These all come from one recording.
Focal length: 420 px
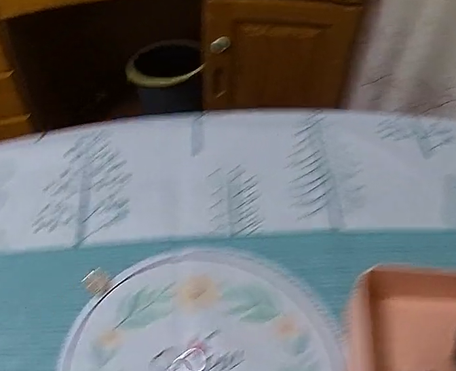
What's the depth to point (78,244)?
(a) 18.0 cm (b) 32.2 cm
b
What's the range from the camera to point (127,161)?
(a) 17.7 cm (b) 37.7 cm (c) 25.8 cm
b
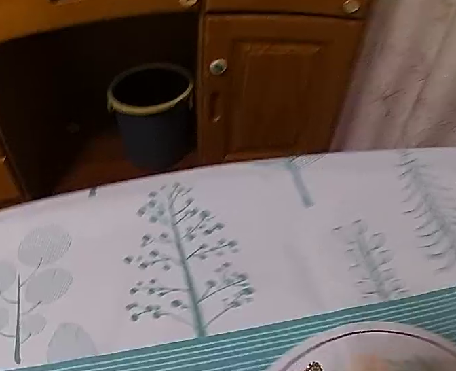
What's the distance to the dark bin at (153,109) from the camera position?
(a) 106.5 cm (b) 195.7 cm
a
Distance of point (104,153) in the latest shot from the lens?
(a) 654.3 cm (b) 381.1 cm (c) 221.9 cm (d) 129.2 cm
d
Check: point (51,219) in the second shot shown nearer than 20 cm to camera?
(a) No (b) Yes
a
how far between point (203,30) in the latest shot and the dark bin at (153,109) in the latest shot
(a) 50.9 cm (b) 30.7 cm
b
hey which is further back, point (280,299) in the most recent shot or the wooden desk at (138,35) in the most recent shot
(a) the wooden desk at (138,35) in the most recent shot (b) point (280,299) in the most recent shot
a
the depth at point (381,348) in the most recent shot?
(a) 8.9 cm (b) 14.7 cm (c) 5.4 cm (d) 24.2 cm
d
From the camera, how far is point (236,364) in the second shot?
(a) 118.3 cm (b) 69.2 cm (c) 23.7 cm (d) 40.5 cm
c
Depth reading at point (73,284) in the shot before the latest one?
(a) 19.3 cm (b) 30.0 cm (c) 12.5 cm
b
